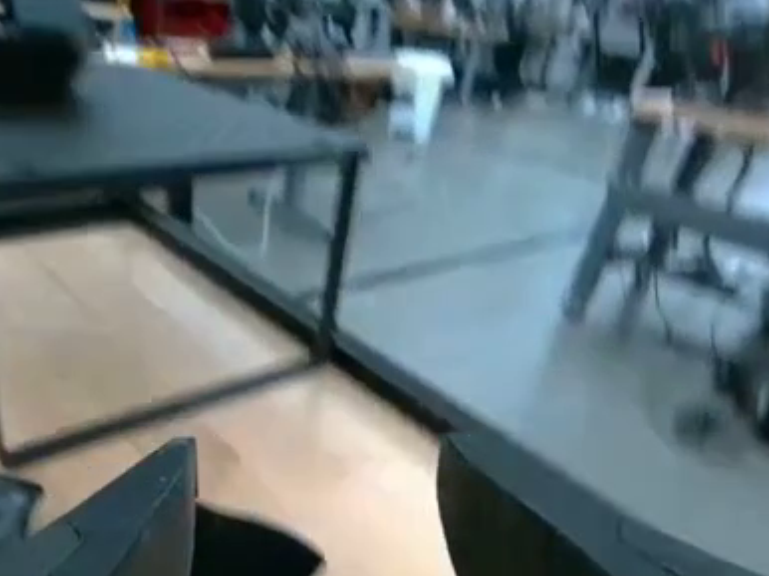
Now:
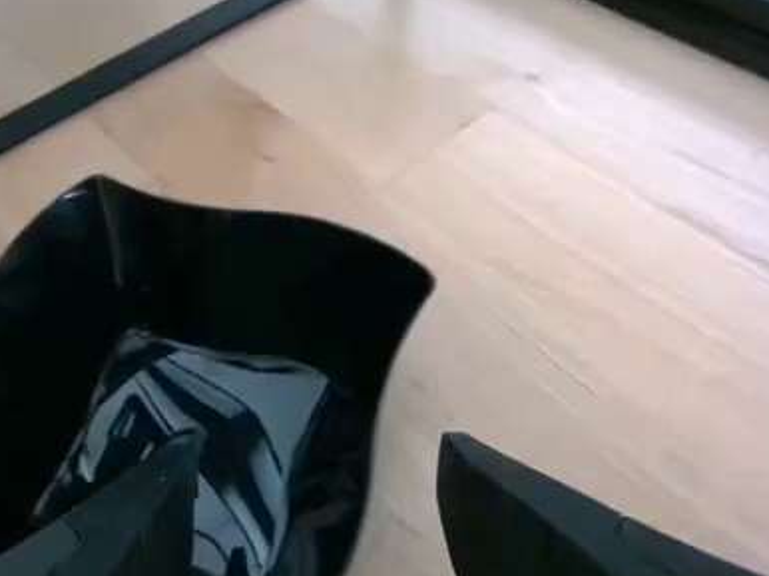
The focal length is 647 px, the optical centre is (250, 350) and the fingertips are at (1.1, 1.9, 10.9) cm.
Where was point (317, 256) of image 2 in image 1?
[260, 535]
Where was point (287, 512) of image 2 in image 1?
out of view
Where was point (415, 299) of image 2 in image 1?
[308, 566]
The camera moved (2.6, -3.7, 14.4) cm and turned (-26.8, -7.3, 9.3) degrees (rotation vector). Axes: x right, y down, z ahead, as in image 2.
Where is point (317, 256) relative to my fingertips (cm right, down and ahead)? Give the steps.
In image 1: (260, 535)
Lens distortion: small, but the parallax is too slight for a reliable depth
Estimated depth ≈ 13.4 cm
Right of the camera = (x - centre x) · depth / focal length = (317 - 250) · 13.4 / 647 = 1.4 cm
Down from the camera = (y - centre y) · depth / focal length = (256 - 350) · 13.4 / 647 = -1.9 cm
From the fingertips = (right, down, depth) - fingertips = (1.4, -1.9, 13.4) - (1.1, 1.9, 10.9) = (0.3, -3.8, 2.5) cm
If I closed now, would that point be between the fingertips? no
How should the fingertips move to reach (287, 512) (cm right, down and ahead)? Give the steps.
In image 1: out of view, so can't triangulate
Estimated depth ≈ 13.4 cm
Right of the camera = (x - centre x) · depth / focal length = (287 - 250) · 13.4 / 647 = 0.8 cm
Down from the camera = (y - centre y) · depth / focal length = (512 - 350) · 13.4 / 647 = 3.4 cm
From the fingertips = (right, down, depth) - fingertips = (0.8, 3.4, 13.4) - (1.1, 1.9, 10.9) = (-0.3, 1.5, 2.5) cm
If I closed now, would that point be between the fingertips? no
